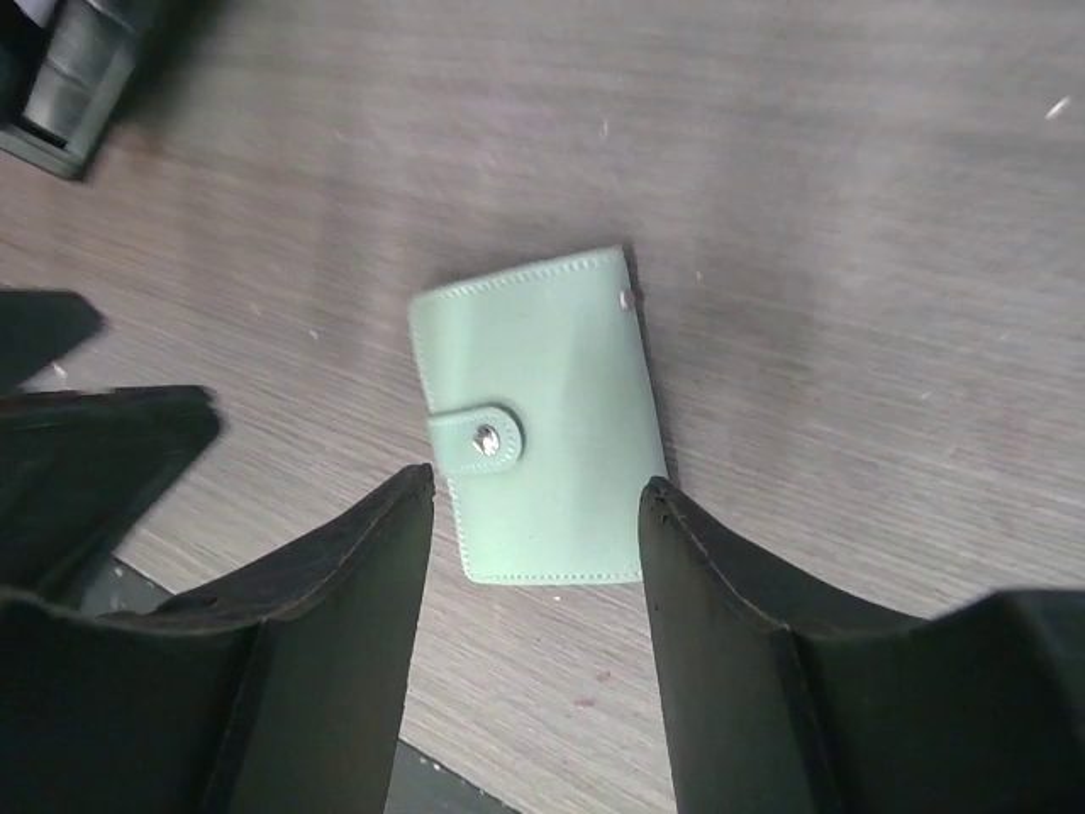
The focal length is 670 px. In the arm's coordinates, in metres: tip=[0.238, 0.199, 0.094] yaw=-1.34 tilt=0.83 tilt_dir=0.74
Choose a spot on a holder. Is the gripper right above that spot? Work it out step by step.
Holder: pixel (543, 418)
Spot straight below the gripper: (631, 434)
Error right in the image ≈ -0.027 m
Error up in the image ≈ 0.003 m
Image right, in the arm's axes = (cos(yaw), sin(yaw)) = (cos(-1.34), sin(-1.34)) = (0.229, -0.973)
Image up, in the arm's axes = (-sin(yaw), cos(yaw)) = (0.973, 0.229)
Move = error right × image right + error up × image up = -0.027 × (0.229, -0.973) + 0.003 × (0.973, 0.229) = (-0.003, 0.027) m
Target = tip + move = (0.238, 0.199) + (-0.003, 0.027) = (0.235, 0.226) m
Length of the move = √((-0.003)² + 0.027²) = 0.027 m
Lined up (within 0.02 m)? 0.027 ≥ 0.02, so no
